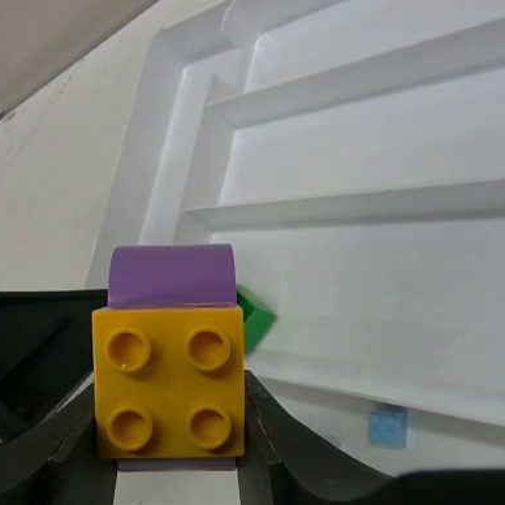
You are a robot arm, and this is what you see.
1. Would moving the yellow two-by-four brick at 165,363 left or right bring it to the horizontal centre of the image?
Right.
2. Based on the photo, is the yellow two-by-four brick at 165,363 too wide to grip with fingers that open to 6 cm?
No.
